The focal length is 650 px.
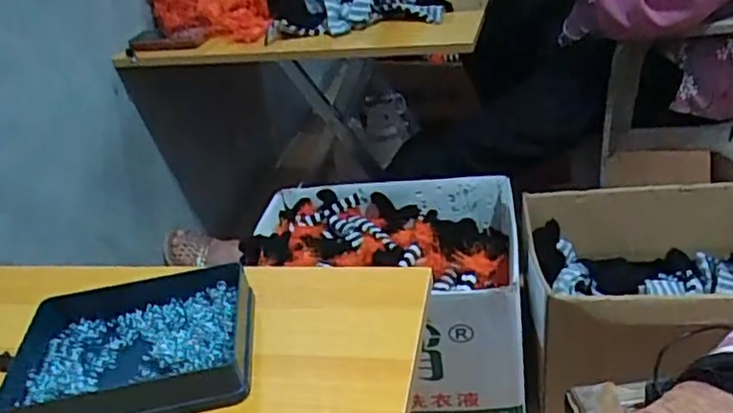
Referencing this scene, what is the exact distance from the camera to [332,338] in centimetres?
44.1

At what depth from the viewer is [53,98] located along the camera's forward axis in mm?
955

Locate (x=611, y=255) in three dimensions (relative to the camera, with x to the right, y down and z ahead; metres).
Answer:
(0.407, 0.081, 1.050)

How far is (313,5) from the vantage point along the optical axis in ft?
3.460

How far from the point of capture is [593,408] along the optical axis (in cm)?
67.2

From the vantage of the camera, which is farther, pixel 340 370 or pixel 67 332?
pixel 67 332

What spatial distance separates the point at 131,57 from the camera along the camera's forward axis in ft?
3.455

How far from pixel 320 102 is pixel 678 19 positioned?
2.042 ft

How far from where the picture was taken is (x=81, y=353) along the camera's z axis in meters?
0.459

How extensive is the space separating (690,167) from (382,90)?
24.57 inches

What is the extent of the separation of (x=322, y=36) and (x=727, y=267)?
2.370 feet

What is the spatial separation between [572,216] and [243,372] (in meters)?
0.745

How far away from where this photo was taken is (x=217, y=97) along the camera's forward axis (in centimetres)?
140.7

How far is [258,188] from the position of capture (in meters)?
1.843

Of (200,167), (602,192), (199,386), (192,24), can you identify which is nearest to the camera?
(199,386)

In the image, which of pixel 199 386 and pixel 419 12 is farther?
pixel 419 12

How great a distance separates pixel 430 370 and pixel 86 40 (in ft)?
2.327

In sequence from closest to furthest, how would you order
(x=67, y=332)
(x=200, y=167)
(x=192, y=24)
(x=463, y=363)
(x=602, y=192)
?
(x=67, y=332) → (x=463, y=363) → (x=602, y=192) → (x=192, y=24) → (x=200, y=167)

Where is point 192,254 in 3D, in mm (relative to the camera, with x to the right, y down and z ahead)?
(-330, 91, 1248)

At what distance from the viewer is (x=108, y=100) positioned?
1.068m

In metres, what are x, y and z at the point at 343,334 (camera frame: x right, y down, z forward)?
(-0.016, 0.088, 0.443)

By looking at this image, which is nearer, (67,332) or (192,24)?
(67,332)

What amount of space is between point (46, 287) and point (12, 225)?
0.404 m
